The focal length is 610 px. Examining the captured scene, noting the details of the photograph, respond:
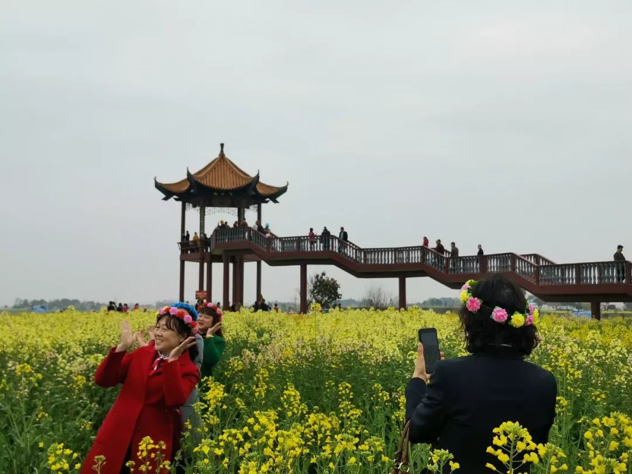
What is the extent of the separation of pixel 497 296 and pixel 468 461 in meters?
0.68

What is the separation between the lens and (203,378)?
5.70m

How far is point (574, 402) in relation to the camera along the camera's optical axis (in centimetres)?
577

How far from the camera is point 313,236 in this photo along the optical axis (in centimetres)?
2647

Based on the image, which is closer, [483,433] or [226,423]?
[483,433]

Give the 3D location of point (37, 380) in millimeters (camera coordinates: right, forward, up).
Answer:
(-2699, 5918, -1390)

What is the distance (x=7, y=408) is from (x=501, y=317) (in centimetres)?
385

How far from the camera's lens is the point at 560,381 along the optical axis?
560cm

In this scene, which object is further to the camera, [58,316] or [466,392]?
[58,316]

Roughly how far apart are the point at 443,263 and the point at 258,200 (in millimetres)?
14211

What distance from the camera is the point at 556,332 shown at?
1022 cm

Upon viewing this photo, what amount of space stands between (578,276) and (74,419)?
1768 cm

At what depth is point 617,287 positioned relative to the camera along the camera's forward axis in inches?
723

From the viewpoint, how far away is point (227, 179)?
34.9 meters

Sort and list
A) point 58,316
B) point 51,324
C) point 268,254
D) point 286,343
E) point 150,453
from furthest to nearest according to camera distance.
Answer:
point 268,254 > point 58,316 > point 51,324 > point 286,343 > point 150,453

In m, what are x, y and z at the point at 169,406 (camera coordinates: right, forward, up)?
(-0.94, 3.96, -1.10)

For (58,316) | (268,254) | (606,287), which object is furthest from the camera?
(268,254)

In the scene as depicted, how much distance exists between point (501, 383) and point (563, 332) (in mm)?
8382

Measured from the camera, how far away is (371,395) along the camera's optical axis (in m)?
6.20

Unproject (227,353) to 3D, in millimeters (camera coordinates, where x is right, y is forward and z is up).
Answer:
(-1270, 8820, -1684)

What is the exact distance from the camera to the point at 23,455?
4188mm

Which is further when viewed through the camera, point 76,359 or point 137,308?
point 137,308

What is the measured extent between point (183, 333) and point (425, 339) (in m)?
2.06
